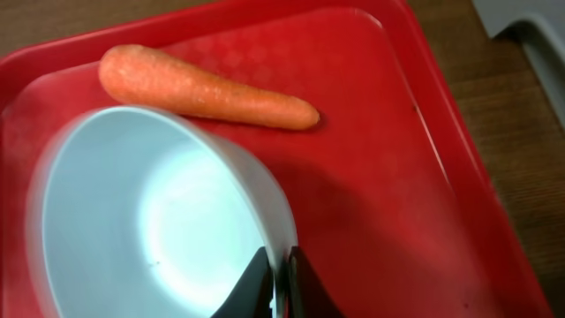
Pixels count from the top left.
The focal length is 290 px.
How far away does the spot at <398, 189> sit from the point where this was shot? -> 175 millimeters
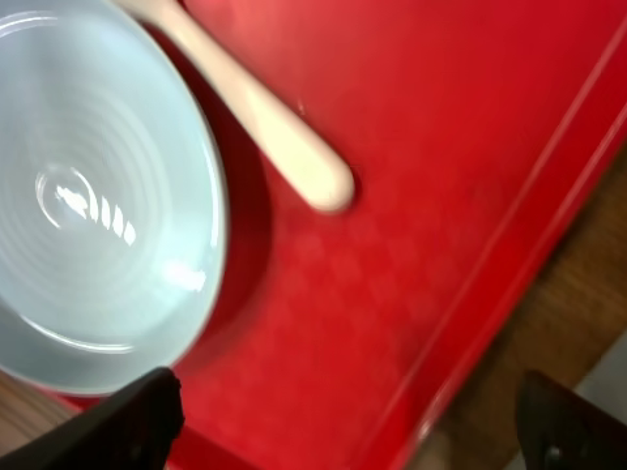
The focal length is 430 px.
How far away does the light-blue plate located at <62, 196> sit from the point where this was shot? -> 213 millimeters
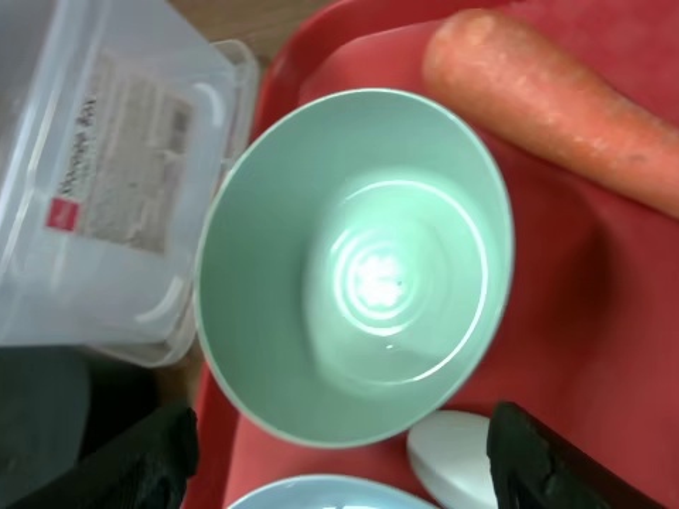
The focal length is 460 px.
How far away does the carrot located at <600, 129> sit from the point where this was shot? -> 138 millimeters
